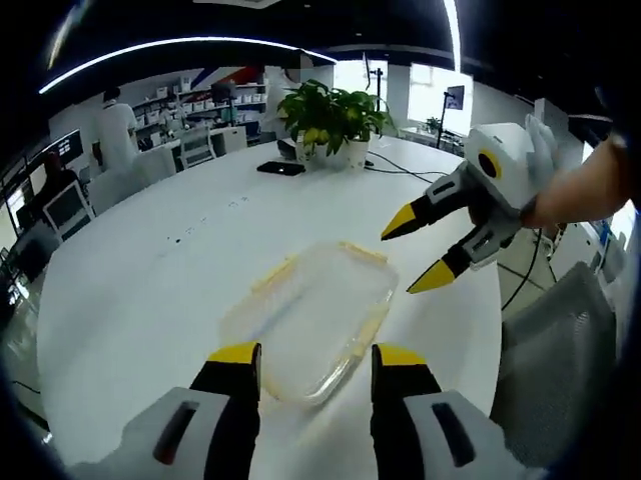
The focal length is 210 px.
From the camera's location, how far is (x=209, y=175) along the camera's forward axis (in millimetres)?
701

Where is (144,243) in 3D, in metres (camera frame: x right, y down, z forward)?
(-0.391, -0.009, 0.363)

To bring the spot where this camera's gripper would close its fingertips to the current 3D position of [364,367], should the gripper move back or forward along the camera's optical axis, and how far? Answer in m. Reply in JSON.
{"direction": "forward", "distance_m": 0.072}

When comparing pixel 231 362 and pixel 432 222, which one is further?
pixel 432 222

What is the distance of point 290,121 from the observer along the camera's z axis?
2.100ft

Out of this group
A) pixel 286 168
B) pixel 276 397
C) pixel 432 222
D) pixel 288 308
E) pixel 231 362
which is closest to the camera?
pixel 231 362

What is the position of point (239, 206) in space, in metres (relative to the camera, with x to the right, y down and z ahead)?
(-0.187, -0.099, 0.483)

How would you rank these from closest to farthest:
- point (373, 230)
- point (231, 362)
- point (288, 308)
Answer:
point (231, 362) < point (288, 308) < point (373, 230)

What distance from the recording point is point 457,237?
39.3 cm

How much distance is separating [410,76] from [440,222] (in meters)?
5.842

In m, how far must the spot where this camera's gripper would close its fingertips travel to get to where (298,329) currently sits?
0.121

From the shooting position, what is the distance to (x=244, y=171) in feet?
2.314

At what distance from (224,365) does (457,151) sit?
3.549 metres

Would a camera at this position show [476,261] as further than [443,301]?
No

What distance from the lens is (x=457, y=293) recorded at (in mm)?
272

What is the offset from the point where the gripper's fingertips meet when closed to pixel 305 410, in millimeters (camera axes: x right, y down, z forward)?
(-8, 106, 35)

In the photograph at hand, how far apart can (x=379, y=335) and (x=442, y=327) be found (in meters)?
0.090

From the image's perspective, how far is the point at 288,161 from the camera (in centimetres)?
79.6

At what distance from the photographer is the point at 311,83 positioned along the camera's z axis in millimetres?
566

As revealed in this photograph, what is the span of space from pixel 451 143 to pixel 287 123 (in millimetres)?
2978

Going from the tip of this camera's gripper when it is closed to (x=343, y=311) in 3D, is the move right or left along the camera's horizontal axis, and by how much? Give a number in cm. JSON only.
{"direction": "right", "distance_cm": 3.5}

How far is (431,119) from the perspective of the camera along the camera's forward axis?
131.20 inches

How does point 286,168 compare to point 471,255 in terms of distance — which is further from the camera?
point 286,168

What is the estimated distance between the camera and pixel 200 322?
23.2 cm

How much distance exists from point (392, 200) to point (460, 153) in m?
3.055

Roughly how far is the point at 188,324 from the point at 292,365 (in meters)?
0.147

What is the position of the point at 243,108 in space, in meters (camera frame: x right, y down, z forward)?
(-1.904, -3.609, 4.406)
